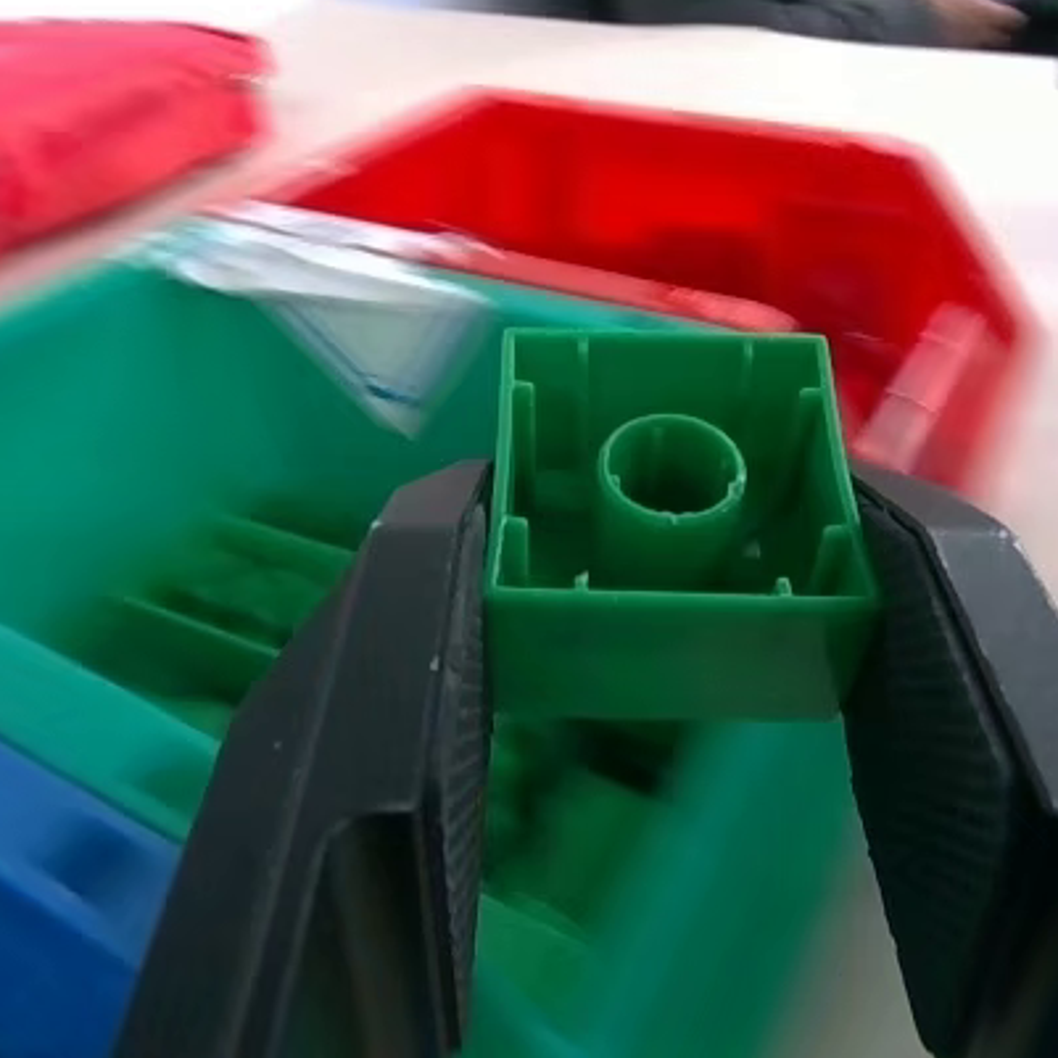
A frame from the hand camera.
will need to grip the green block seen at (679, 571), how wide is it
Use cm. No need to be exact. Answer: 3 centimeters
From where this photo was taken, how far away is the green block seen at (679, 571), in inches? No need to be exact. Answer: 4 inches
